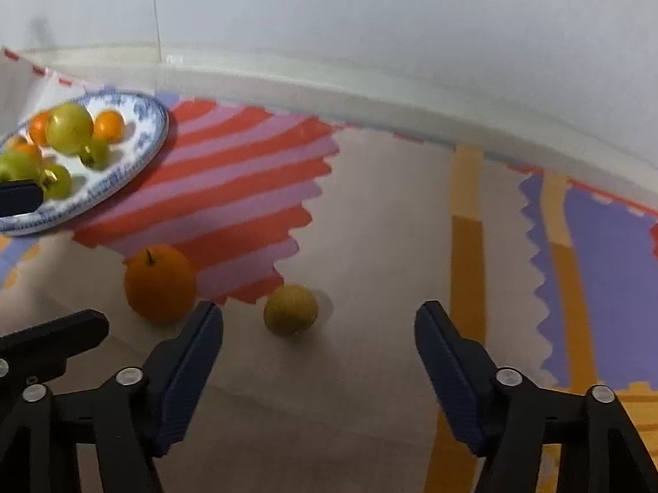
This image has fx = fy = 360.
In this photo, of the big yellow-green fruit located at <289, 311> and the apple located at <69, 129>, the more distant one is the apple.
The width of the big yellow-green fruit located at <289, 311> is 2.8 centimetres.
